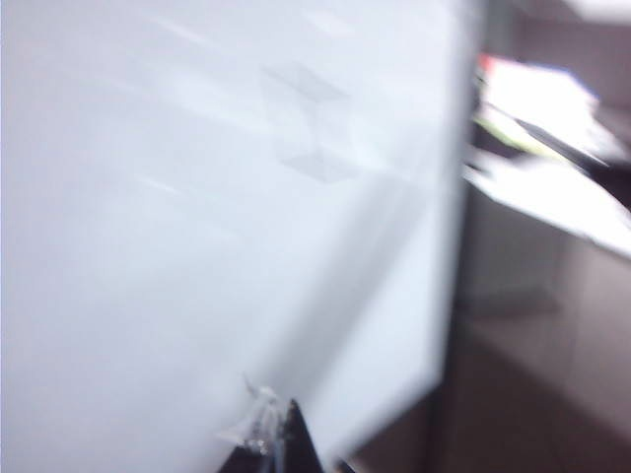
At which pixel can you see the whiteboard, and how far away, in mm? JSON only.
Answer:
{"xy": [198, 246], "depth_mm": 358}

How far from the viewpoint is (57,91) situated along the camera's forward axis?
254 millimetres

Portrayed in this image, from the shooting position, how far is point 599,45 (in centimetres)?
140.8

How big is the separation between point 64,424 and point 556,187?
1.14 meters

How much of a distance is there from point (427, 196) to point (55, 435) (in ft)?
1.47

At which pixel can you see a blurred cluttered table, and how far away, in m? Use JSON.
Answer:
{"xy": [553, 188], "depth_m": 1.121}

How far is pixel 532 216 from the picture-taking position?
3.455 ft

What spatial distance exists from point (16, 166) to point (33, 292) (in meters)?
0.08

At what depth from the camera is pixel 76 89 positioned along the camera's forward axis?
0.26 metres

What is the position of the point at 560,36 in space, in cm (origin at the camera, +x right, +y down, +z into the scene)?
(78.3, -66.5, 148.8)

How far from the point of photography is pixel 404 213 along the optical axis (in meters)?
0.54

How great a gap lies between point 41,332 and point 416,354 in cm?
54.4

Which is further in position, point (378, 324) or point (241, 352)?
point (378, 324)

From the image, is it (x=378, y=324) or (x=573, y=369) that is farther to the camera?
(x=573, y=369)

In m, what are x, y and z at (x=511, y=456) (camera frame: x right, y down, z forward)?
(0.561, 0.657, 1.348)

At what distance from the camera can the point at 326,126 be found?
0.41m

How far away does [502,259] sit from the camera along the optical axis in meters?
1.80

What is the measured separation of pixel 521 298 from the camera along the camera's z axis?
6.373ft

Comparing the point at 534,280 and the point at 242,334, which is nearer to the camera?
the point at 242,334
